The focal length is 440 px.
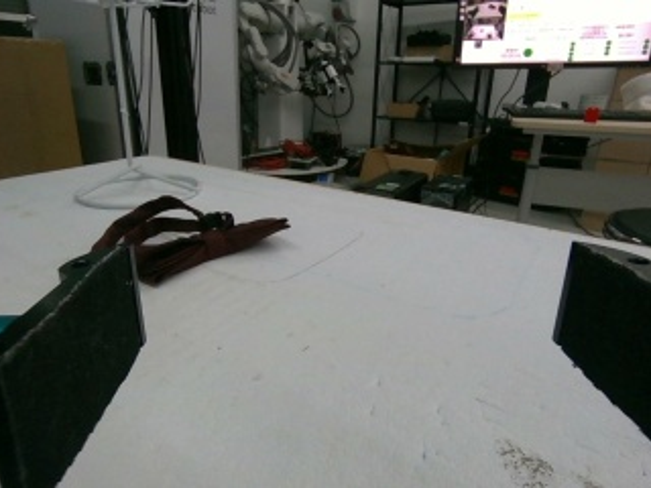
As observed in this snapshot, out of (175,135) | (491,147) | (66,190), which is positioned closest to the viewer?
(66,190)

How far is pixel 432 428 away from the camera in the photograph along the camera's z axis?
0.182m

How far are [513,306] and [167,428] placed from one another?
21.0cm

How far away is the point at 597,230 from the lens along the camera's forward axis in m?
2.341

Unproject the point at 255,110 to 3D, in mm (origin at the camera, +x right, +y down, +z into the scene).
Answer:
(-432, -815, 2681)

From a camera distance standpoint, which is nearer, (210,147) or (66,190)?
(66,190)

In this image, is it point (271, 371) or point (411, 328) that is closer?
point (271, 371)

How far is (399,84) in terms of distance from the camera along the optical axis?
2986 millimetres

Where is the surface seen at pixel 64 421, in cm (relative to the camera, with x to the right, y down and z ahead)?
(-4.0, 2.7, 6.5)

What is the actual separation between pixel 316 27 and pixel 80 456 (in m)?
2.949

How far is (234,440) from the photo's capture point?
0.171 meters

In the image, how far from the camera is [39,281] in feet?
0.946

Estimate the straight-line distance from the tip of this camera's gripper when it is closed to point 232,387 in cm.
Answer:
11.3

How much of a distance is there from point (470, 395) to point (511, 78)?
9.687ft

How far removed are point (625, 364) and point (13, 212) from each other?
50.6cm

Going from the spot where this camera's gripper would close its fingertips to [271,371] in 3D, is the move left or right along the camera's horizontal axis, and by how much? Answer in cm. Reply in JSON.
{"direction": "left", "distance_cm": 2.8}

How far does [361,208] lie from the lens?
0.460m

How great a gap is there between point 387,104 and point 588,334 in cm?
287.0

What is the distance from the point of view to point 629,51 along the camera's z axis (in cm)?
145.7

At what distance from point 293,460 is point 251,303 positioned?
0.119 metres

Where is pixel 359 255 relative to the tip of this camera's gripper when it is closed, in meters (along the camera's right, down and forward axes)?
(0.023, 0.002, 0.233)

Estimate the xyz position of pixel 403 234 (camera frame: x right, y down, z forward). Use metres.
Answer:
(0.068, -0.008, 0.390)

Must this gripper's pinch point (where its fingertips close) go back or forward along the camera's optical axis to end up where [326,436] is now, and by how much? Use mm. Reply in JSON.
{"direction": "forward", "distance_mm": 63}

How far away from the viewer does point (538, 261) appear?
0.344 metres

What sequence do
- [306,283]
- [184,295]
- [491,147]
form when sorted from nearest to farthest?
[184,295], [306,283], [491,147]

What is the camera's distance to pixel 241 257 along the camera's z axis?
337mm

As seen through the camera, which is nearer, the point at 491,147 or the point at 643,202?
the point at 643,202
